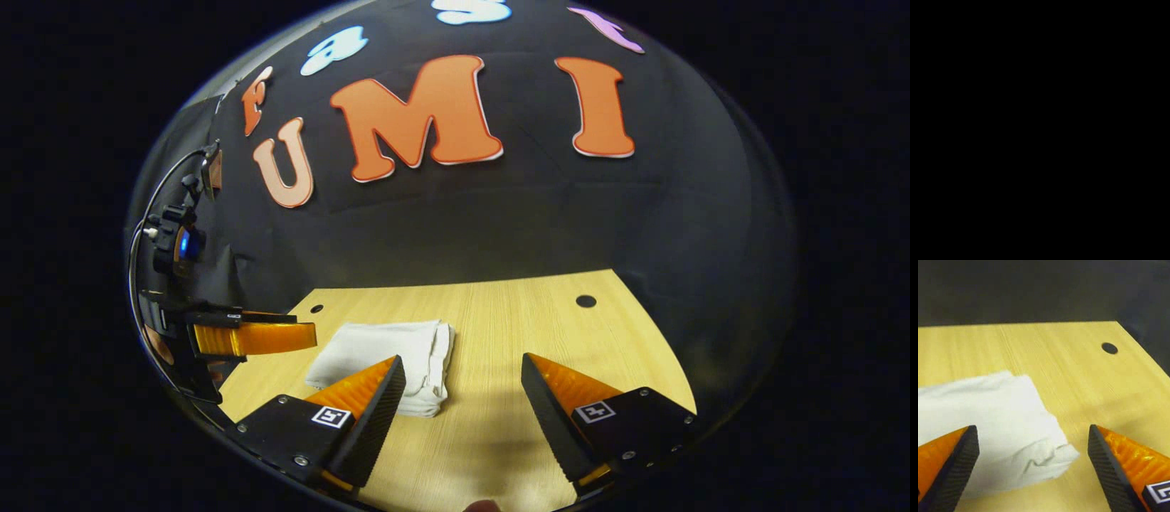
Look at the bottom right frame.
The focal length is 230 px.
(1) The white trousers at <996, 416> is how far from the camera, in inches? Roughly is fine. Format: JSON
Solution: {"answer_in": 17}
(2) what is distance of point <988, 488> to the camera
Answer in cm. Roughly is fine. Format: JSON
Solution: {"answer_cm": 34}
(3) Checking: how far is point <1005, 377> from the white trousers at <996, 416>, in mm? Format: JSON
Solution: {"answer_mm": 109}
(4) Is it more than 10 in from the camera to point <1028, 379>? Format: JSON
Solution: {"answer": true}
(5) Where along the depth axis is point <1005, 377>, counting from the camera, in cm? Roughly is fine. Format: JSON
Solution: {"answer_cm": 50}
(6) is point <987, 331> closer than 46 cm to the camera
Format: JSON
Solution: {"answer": false}
